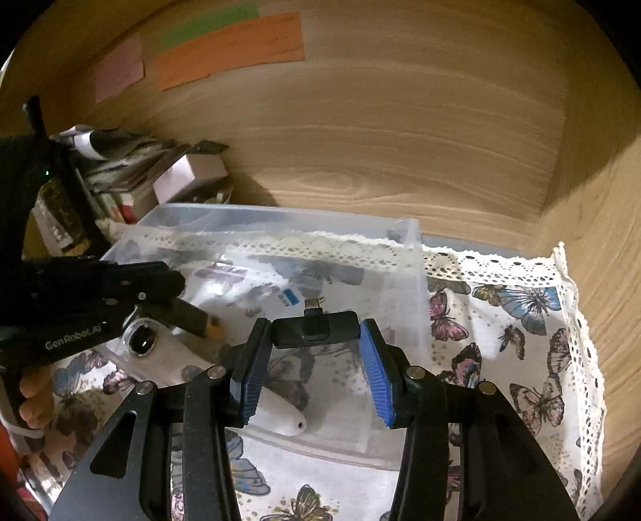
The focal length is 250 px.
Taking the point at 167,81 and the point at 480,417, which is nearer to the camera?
the point at 480,417

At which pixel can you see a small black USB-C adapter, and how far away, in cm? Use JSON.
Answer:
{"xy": [315, 329], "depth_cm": 12.1}

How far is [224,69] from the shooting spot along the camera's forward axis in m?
0.208

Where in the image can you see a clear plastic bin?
(413, 257)

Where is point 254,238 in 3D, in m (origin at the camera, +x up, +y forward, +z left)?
(0.030, 0.266, 0.065)

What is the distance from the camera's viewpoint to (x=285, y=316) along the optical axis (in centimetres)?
15.7

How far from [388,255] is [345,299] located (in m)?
0.068

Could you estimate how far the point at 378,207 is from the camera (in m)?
0.294

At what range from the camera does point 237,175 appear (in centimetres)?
30.7

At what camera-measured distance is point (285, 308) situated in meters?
0.161

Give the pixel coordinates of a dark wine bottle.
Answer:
(60, 192)

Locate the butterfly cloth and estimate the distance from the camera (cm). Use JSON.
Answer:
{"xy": [517, 337], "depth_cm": 16.3}

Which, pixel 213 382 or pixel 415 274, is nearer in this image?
pixel 213 382

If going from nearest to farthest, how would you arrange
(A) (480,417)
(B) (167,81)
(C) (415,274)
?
1. (A) (480,417)
2. (C) (415,274)
3. (B) (167,81)

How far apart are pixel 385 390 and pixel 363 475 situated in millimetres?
96

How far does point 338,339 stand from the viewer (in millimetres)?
120

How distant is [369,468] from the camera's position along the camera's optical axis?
112mm

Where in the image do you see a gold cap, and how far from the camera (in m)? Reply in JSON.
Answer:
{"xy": [214, 328], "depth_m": 0.190}

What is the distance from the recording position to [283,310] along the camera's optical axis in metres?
0.160

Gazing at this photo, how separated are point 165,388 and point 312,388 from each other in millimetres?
111

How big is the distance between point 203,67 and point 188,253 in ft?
0.772

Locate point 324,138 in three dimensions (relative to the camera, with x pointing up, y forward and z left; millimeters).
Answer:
(143, 253, -12)
